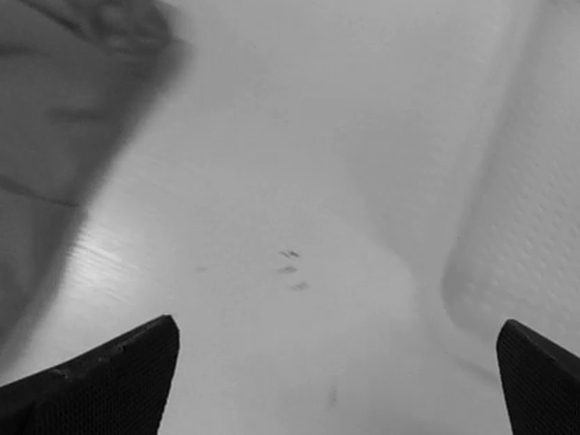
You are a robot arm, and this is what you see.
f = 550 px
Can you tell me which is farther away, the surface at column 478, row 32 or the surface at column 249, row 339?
The surface at column 478, row 32

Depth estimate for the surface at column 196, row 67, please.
Approx. 384 mm

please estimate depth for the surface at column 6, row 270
Approx. 334 mm

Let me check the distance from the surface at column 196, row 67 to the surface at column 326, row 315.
Approx. 187 mm

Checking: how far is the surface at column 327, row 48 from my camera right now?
Approx. 398 mm

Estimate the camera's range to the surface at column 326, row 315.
Approx. 367 mm

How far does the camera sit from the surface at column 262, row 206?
Approx. 375 mm

